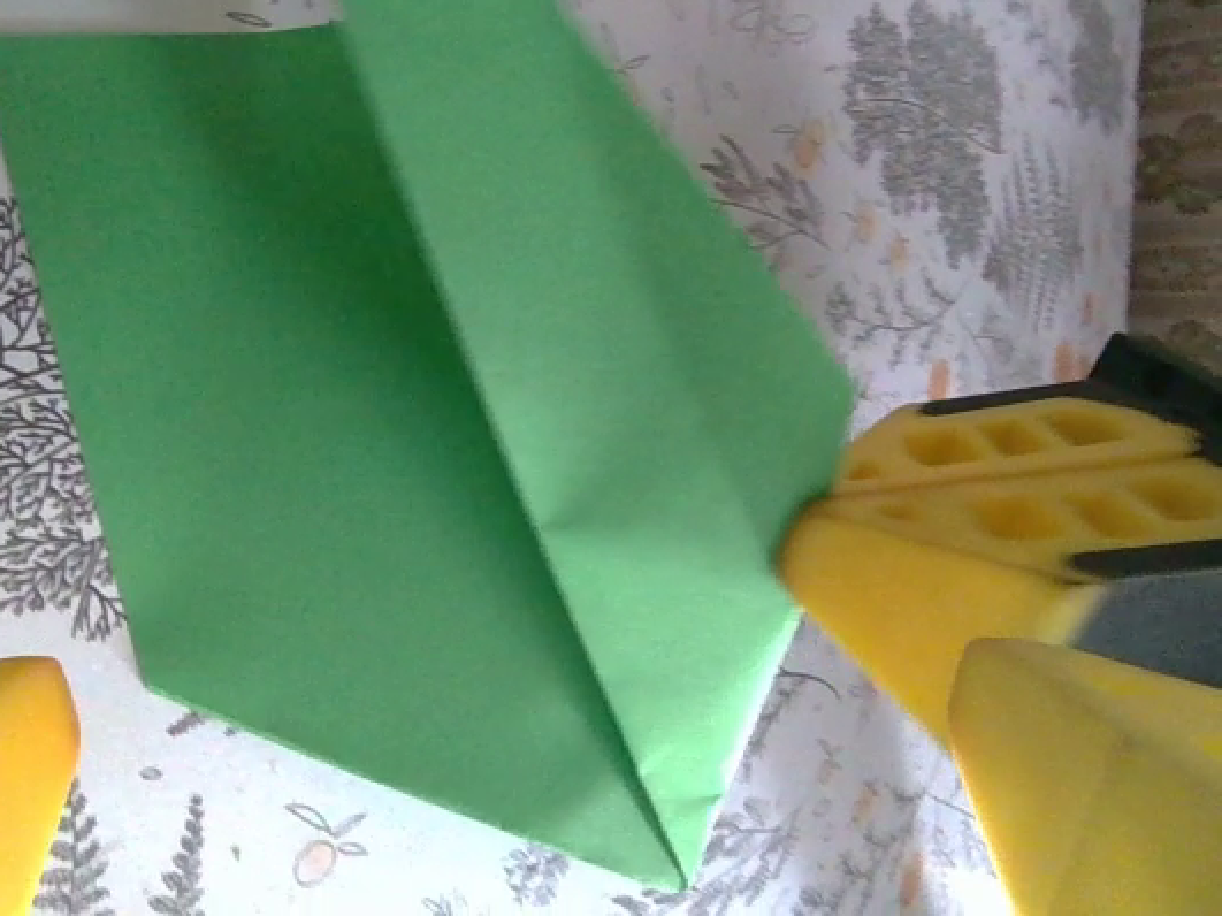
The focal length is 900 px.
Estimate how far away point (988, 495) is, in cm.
12.9
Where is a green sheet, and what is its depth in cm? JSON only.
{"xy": [456, 422], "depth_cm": 17.1}
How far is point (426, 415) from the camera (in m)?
0.168
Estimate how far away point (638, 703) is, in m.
0.160
